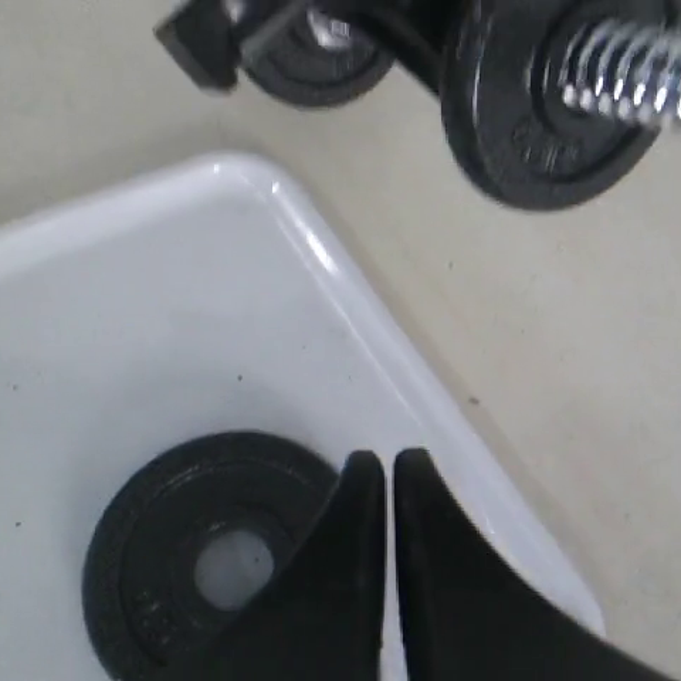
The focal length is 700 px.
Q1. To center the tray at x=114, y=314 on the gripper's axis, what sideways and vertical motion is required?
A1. left by 110 mm, down by 25 mm

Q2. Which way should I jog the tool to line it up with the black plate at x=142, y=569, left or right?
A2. left

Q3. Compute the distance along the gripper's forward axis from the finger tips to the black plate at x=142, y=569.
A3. around 80 mm

